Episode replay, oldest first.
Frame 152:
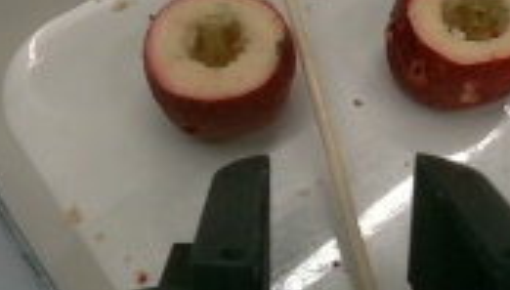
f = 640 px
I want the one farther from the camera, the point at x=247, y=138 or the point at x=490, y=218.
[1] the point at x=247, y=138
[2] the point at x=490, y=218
[1]
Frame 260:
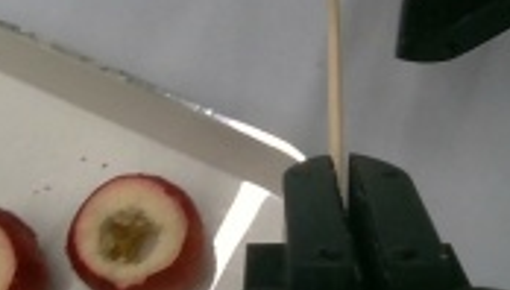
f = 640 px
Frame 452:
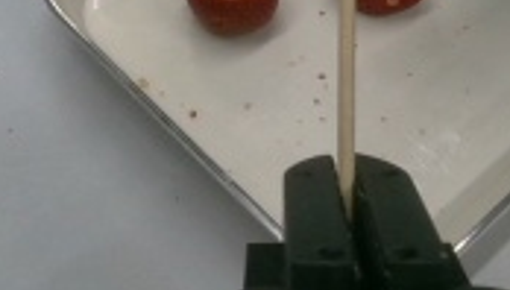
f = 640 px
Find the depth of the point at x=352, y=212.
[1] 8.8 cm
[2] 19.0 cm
[1]
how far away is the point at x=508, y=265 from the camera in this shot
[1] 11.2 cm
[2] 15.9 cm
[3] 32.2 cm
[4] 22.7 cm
[2]
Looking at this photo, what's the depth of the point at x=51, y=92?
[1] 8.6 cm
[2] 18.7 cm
[2]
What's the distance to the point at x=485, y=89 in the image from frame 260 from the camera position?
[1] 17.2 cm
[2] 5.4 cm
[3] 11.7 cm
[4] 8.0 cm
[1]
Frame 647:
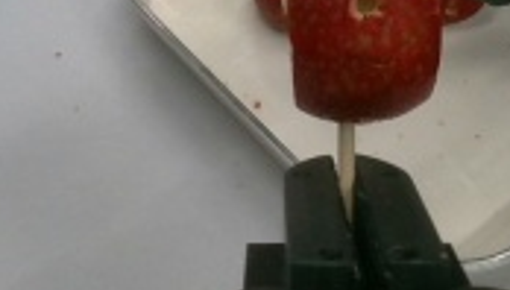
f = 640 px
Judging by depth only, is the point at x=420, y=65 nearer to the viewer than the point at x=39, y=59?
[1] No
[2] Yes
[2]
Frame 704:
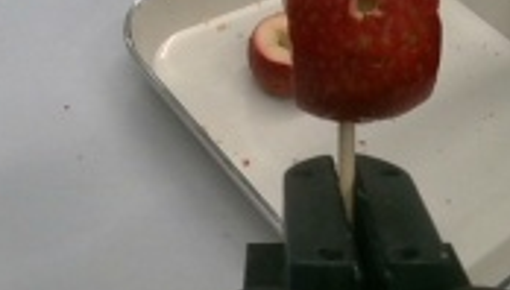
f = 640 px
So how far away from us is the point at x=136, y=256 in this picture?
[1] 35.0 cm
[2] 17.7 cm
[2]
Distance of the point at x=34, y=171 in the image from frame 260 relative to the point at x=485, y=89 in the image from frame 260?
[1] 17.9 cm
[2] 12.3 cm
[2]
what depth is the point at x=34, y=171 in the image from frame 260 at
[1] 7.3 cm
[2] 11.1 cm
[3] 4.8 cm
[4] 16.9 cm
[4]
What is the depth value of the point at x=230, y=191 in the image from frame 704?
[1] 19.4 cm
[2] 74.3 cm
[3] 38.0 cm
[1]
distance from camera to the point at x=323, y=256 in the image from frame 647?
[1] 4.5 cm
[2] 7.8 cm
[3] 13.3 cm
[2]
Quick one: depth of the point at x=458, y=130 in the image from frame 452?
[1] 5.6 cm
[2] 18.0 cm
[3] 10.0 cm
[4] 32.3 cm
[2]
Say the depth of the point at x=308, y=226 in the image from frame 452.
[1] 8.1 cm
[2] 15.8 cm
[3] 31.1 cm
[1]
